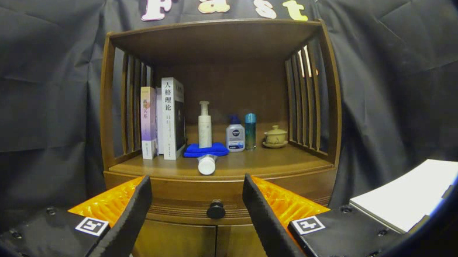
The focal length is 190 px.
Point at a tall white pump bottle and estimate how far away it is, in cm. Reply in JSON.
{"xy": [205, 119], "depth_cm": 60.7}
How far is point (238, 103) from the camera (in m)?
0.706
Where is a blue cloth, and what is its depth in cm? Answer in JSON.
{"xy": [217, 149], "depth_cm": 54.7}
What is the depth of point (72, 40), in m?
0.869
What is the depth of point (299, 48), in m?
0.543
